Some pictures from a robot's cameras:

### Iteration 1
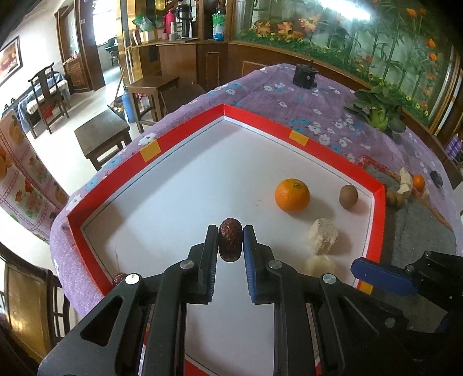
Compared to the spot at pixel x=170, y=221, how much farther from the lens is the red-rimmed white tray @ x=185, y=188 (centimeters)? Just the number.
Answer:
2.4

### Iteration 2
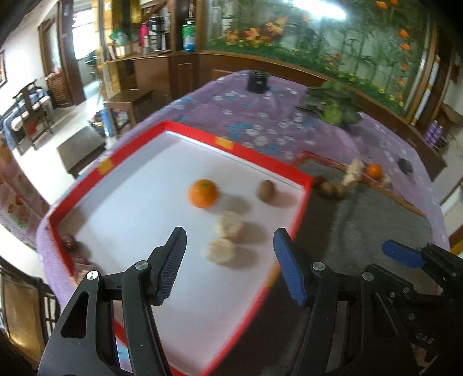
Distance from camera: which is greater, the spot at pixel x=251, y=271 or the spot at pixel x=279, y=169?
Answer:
spot at pixel x=279, y=169
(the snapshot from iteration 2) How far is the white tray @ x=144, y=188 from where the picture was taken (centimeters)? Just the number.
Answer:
21.7

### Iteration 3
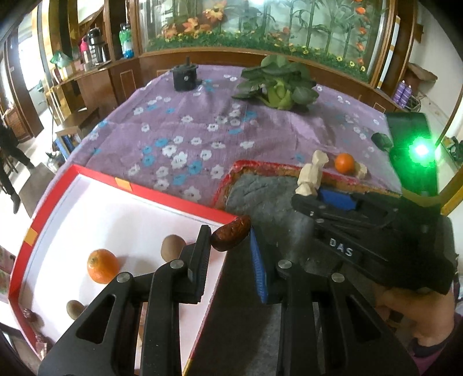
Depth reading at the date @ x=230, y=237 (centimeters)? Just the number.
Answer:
11.4
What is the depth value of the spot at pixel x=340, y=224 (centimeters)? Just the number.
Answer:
11.4

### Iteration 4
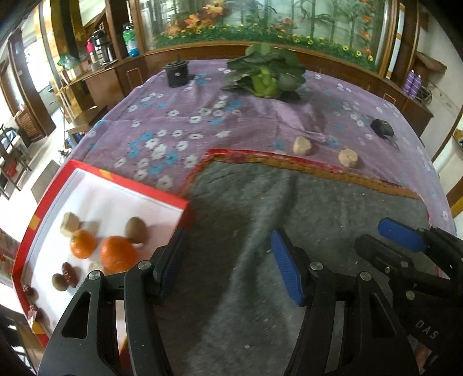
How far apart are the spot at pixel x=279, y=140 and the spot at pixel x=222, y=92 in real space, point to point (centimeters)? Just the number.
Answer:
18.7
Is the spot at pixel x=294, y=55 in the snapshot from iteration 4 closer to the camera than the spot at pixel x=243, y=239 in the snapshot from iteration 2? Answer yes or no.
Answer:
No.
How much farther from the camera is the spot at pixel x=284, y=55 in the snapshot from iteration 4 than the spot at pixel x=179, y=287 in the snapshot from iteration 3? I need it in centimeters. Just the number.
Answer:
18.3
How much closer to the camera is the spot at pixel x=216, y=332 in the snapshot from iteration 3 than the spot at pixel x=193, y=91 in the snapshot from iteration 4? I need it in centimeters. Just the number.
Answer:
24.2
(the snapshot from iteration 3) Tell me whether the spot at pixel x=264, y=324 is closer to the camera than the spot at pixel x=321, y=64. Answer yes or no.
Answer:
Yes.
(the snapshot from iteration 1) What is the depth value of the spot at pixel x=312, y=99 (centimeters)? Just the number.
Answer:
36.0
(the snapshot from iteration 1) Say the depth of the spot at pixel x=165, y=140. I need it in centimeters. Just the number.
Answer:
20.1
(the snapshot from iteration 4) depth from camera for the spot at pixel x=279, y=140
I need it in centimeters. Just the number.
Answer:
25.0
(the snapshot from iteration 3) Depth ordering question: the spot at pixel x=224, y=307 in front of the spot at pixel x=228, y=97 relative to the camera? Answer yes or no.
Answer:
Yes.
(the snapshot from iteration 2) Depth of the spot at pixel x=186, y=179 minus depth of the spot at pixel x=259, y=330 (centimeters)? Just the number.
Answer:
10.7
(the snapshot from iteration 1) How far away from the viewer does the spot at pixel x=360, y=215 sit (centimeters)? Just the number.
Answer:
16.6
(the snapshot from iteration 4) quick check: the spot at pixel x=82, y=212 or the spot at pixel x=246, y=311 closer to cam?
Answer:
spot at pixel x=246, y=311
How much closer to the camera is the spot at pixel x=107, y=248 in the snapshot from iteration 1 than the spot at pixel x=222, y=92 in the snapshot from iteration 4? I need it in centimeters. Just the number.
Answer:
21.2
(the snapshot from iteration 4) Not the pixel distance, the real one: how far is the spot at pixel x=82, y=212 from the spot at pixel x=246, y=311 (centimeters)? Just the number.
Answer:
23.5
